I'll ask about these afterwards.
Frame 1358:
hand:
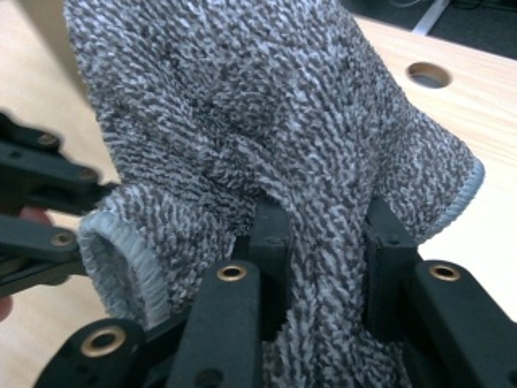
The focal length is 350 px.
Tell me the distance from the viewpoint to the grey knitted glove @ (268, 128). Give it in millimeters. 88mm.
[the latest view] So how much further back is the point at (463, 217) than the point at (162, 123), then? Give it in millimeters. 182mm.
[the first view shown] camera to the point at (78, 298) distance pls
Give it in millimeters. 241mm.
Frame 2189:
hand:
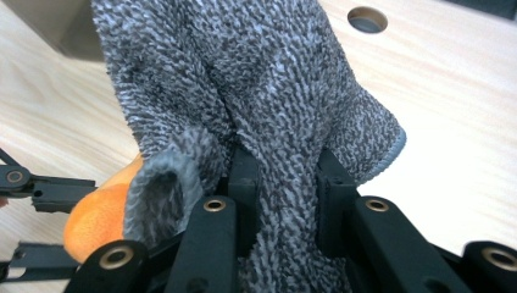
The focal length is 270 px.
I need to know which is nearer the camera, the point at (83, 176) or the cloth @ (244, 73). The cloth @ (244, 73).
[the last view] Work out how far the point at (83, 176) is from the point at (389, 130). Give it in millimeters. 241mm.
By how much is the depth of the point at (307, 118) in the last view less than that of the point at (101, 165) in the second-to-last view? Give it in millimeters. 224mm.
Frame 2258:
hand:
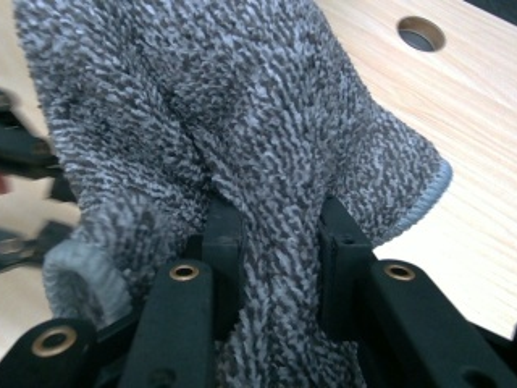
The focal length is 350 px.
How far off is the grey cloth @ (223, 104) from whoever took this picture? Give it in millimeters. 86mm.
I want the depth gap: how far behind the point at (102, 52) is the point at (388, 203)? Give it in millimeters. 39mm.
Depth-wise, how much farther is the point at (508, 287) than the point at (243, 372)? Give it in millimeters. 176mm.
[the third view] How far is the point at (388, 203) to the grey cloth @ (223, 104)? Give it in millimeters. 65mm.
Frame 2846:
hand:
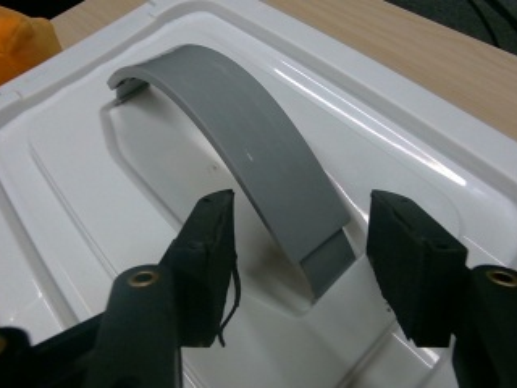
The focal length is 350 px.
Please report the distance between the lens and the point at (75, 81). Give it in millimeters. 231mm.
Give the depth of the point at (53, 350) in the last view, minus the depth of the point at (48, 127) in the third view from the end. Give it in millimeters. -188mm.
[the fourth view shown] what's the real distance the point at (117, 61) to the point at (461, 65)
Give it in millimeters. 303mm.
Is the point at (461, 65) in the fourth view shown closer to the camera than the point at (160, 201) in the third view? No.
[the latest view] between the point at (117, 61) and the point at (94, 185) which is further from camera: The point at (117, 61).
